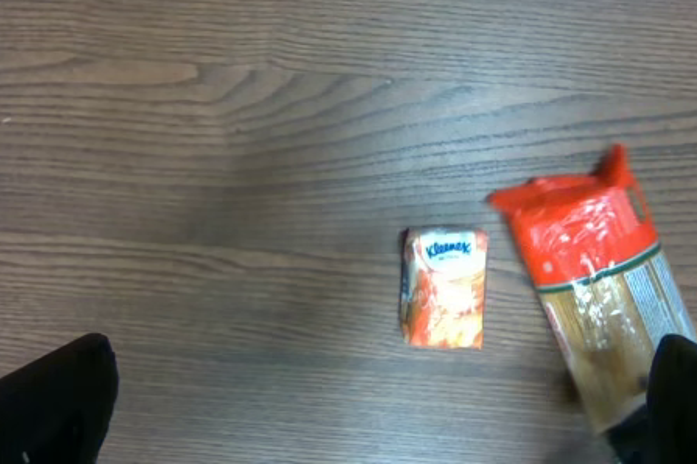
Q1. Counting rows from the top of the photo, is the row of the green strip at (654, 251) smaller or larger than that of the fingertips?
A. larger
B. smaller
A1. B

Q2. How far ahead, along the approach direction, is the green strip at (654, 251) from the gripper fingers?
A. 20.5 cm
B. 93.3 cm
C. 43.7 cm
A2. A

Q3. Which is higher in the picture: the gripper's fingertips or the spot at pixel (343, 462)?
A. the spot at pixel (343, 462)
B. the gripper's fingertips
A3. B

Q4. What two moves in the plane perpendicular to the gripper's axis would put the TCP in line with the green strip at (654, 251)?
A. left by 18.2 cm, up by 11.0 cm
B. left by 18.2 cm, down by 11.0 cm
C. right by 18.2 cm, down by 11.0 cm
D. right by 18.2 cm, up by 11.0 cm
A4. C

